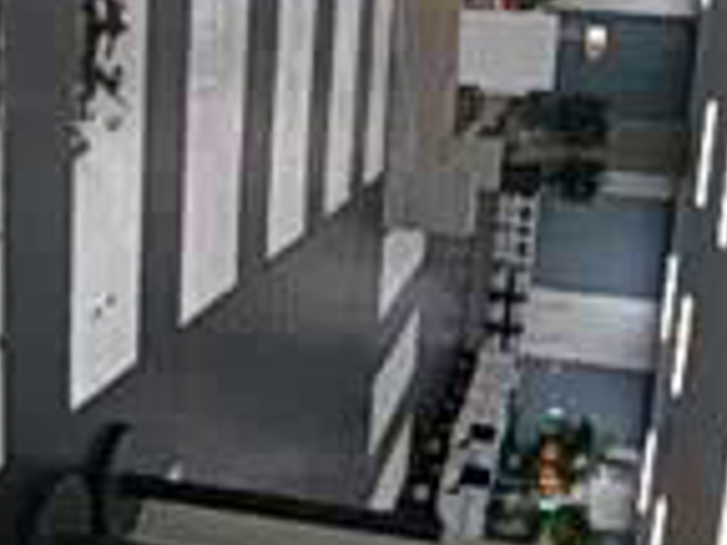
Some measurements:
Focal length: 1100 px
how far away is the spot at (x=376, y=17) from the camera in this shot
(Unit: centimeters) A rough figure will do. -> 577
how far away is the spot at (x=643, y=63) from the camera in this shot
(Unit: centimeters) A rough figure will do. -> 1287
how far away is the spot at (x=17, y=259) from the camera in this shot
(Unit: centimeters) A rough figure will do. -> 229
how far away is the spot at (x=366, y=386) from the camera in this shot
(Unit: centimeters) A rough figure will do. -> 689
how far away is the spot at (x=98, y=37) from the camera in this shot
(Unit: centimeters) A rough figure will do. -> 253
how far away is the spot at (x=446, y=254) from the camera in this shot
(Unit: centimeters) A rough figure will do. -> 1063
